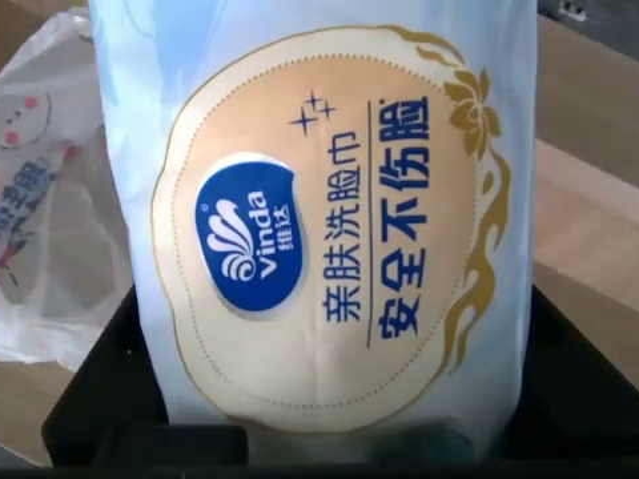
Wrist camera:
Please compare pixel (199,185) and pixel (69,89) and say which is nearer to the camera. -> pixel (199,185)
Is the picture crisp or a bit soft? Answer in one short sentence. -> The picture is a bit soft, though the large print can still be read.
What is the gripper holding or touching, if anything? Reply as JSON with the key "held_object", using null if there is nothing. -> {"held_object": "pack of face wipes"}
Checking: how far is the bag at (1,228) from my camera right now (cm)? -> approximately 42.8 centimetres
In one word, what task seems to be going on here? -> Grasping
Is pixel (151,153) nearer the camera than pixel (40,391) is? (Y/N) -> Y
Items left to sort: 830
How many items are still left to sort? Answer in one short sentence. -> There are 830 items left to sort.
